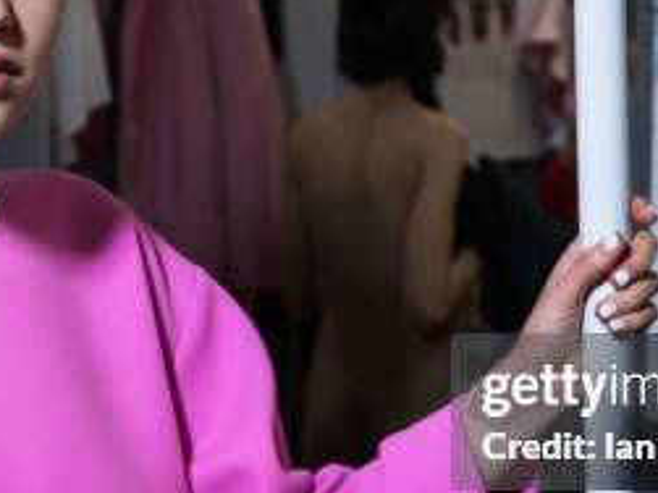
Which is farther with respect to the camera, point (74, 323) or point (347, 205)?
point (347, 205)

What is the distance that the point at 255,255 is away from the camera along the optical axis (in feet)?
8.19

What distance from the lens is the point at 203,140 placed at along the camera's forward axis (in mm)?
2454

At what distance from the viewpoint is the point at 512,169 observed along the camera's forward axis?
376 cm

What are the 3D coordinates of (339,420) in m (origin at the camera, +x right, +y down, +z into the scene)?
(0.02, 0.30, 2.41)

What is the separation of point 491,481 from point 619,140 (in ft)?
0.76

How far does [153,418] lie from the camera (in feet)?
3.09

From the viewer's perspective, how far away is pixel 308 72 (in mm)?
3061

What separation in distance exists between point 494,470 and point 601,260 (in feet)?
0.50

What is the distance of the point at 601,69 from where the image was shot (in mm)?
859

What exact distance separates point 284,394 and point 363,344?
34cm

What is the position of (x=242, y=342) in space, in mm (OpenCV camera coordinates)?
(-63, 70, 1012)

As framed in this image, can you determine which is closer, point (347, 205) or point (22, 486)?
point (22, 486)

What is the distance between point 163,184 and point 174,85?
0.18m

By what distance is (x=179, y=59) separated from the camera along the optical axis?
2.45 meters

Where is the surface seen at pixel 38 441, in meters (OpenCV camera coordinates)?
(-0.19, 0.13, 0.89)

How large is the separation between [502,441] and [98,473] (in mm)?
261

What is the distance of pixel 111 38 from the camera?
2438mm

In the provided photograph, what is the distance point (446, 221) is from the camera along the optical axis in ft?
7.49

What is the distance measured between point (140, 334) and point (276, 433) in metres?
0.12

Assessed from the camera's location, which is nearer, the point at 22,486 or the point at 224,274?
the point at 22,486
